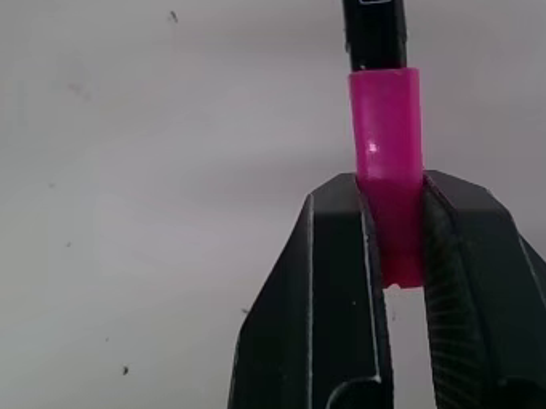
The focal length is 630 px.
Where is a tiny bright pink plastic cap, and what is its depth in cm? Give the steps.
Position in the image: (383, 159)
Edges: (383, 69), (397, 285)
Size in pixels = √((397 − 383)² + (285 − 69)²) = 216 px
Physical size ≈ 3.2 cm
Distance = focal length × physical size / size in pixels = 630 × 3.2 / 216 = 9.3 cm
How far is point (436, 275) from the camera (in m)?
0.081
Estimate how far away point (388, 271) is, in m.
0.093
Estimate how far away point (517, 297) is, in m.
0.065
